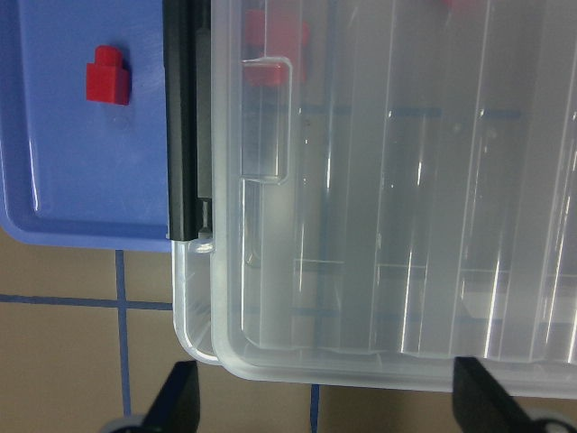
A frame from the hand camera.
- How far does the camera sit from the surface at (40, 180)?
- roughly 47.8 centimetres
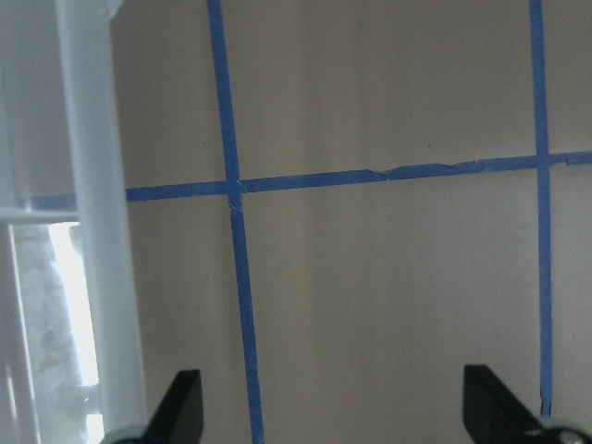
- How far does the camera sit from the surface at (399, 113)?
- roughly 32.2 centimetres
